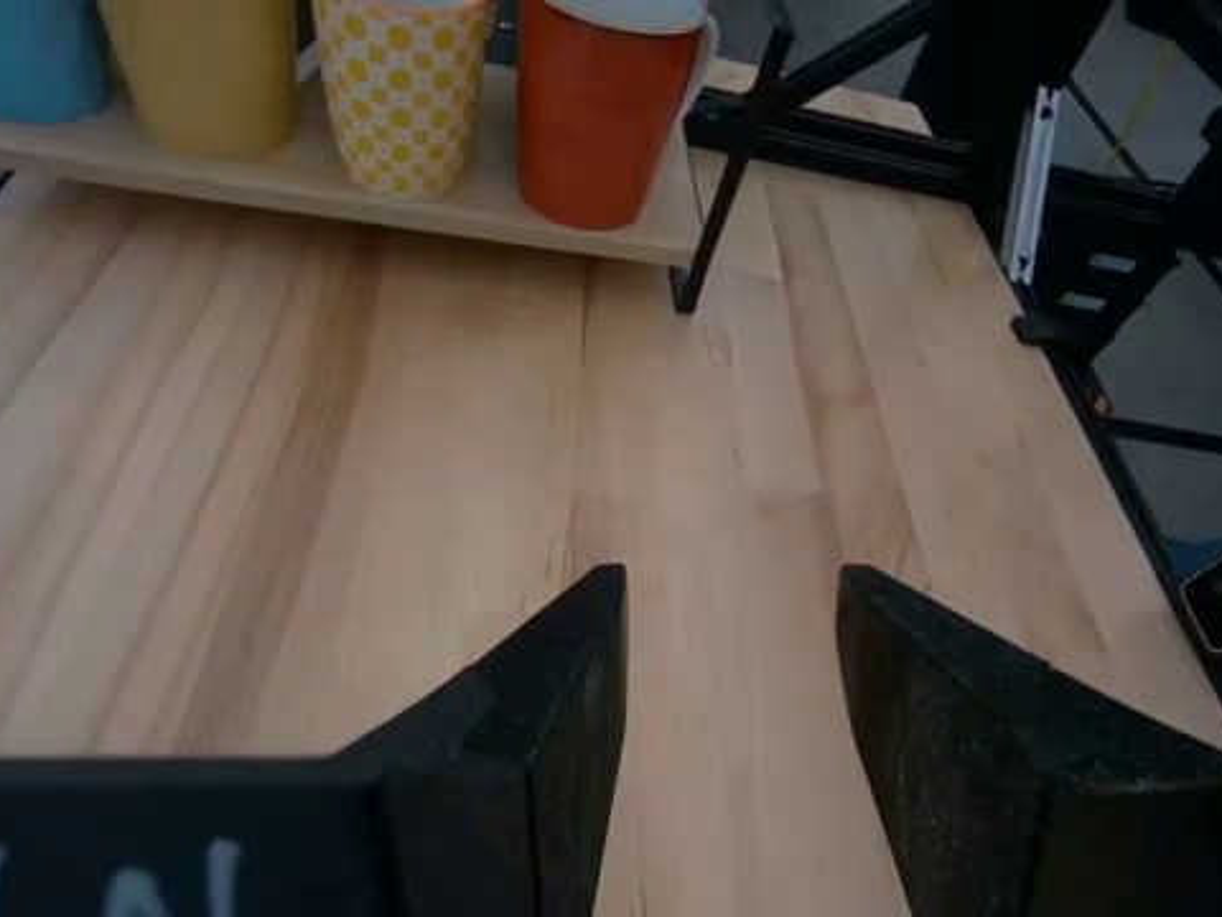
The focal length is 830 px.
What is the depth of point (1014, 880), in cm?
6.5
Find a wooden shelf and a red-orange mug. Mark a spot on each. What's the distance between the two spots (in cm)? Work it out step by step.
Wooden shelf: at (337, 177), depth ≈ 45.9 cm
Red-orange mug: at (604, 108), depth ≈ 41.5 cm
Offset in the image plane ≈ 15.4 cm
Depth offset = 45.9 - 41.5 = 4.4 cm
Straight-line distance = √(offset in the image plane² + depth offset²) = √(15.4² + 4.4²) = 16.0 cm
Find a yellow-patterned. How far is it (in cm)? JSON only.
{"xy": [403, 92], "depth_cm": 40.6}
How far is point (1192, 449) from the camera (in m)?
2.01
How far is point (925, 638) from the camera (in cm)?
8.3
